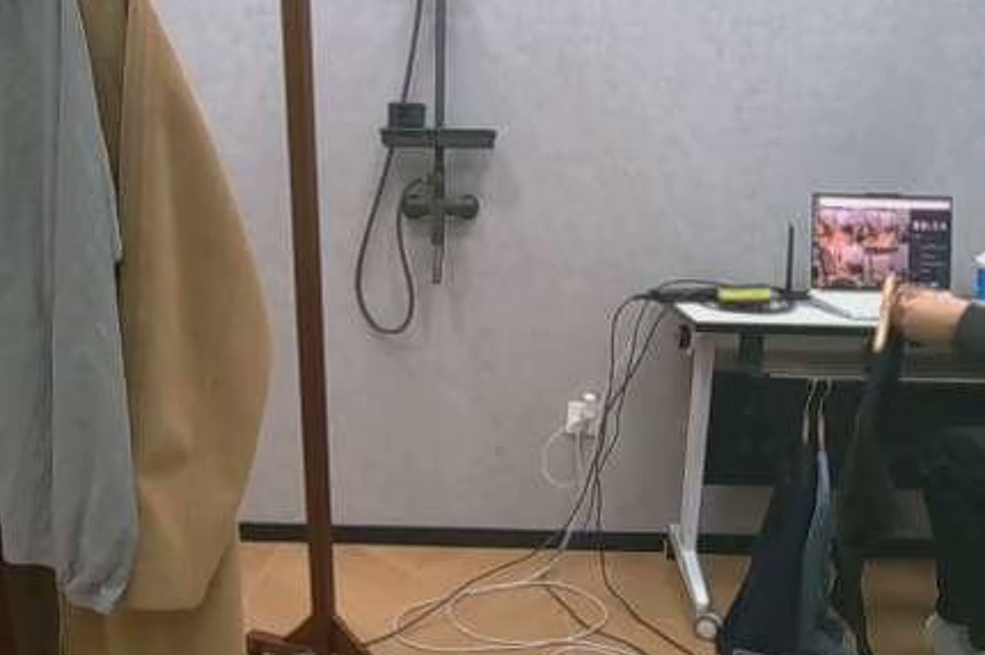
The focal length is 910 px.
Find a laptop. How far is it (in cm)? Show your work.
Pixel: (871, 239)
Opposite edges: (812, 257), (949, 257)
Size in pixels = 949 - 812 = 137 px
Actual size ≈ 33.6 cm
Distance from the camera = focal length × actual size / size in pixels = 910 × 33.6 / 137 = 223.2 cm
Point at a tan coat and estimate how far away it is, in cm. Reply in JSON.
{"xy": [193, 314], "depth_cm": 94.1}
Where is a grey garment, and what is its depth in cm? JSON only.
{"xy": [5, 60], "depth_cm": 85.3}
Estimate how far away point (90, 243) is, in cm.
84.2
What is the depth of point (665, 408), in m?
2.454
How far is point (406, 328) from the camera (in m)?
2.415
